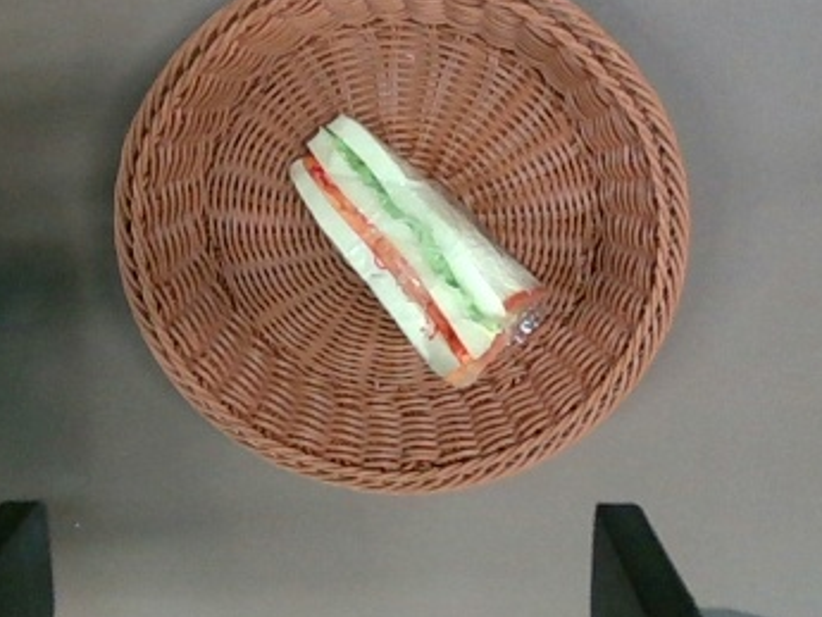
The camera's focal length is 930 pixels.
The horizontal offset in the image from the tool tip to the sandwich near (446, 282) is 3.6cm to the right.
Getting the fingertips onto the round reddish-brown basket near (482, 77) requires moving 5.9cm to the right, 7.3cm up and 33.8cm forward.
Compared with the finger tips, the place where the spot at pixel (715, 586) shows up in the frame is lower.
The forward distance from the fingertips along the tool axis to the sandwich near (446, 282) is 25.4cm.
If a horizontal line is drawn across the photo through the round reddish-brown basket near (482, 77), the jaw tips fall below it.
